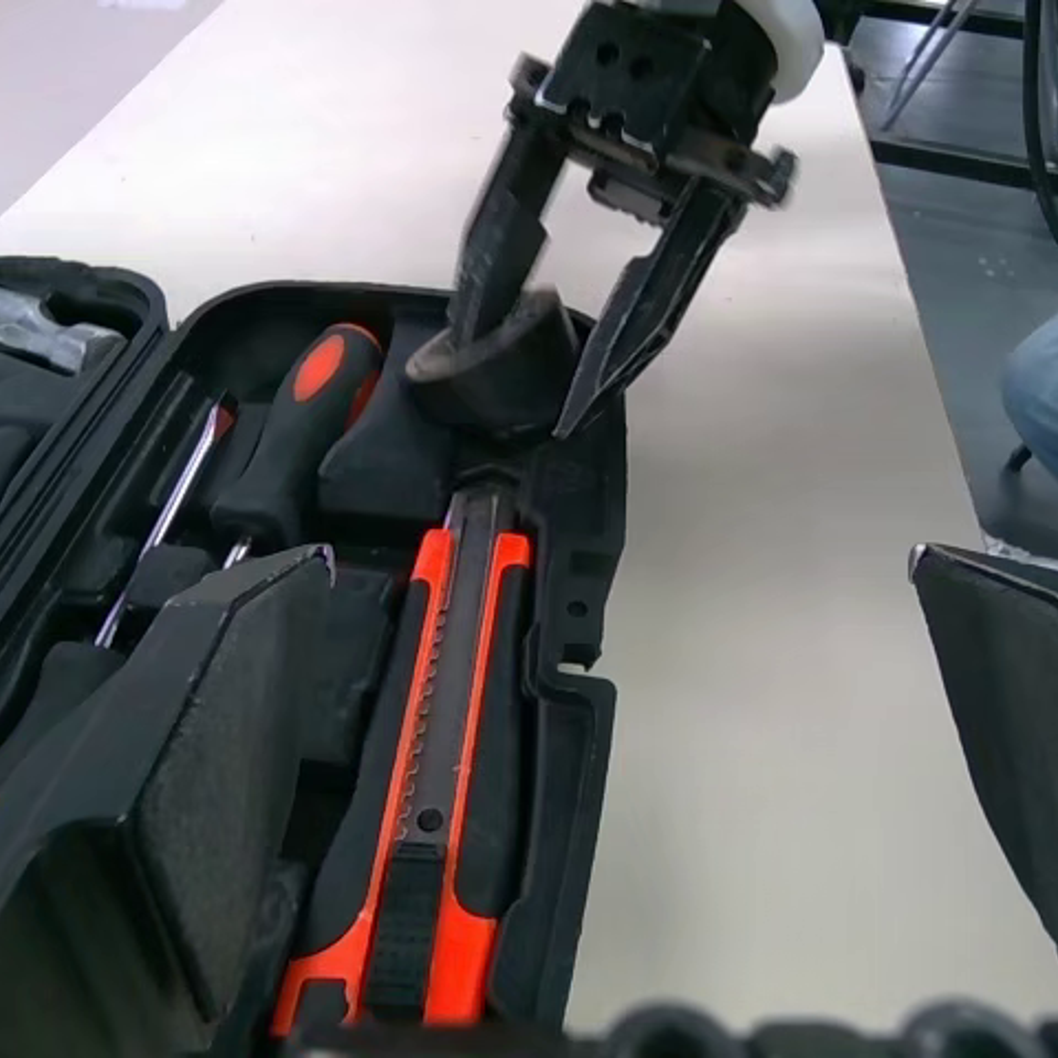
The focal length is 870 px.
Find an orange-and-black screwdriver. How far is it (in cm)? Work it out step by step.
Position in the image: (415, 882)
Edges: (362, 754), (519, 804)
Apparent size = √((519 - 362)² + (804 - 754)²) = 165 px
Real size ≈ 3.5 cm
Distance from the camera = focal length · real size / apparent size = 870 · 3.5 / 165 = 18.5 cm
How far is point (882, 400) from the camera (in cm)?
29.7
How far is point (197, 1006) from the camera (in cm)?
6.8
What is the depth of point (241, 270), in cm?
33.7
